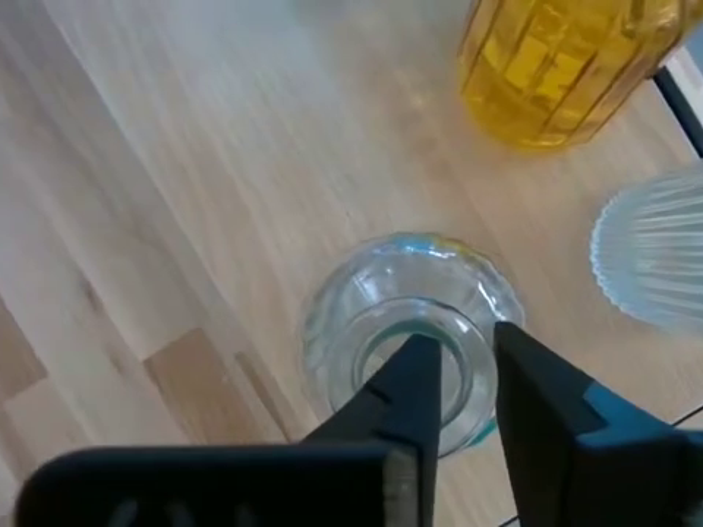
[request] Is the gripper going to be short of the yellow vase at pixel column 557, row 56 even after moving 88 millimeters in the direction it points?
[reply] No.
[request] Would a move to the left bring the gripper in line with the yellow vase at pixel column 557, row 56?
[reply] No.
